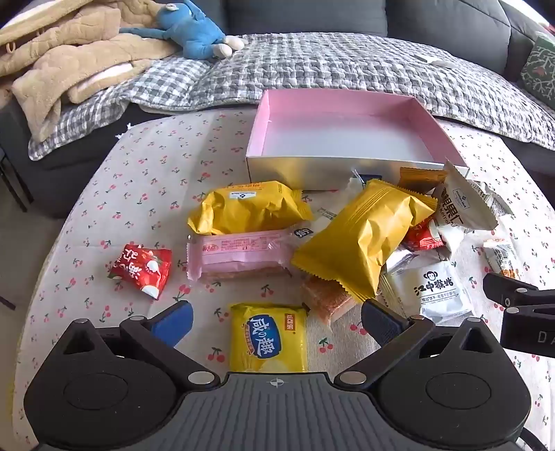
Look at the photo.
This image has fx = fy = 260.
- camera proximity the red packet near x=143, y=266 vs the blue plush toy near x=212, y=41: red packet
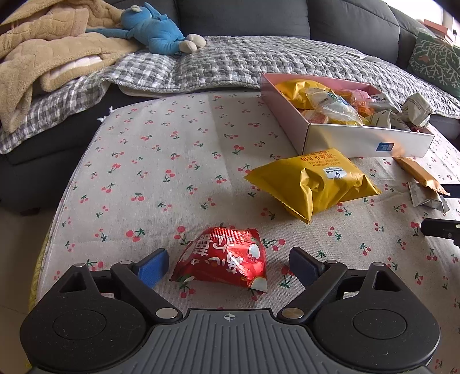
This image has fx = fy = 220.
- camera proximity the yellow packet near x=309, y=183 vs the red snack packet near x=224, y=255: red snack packet
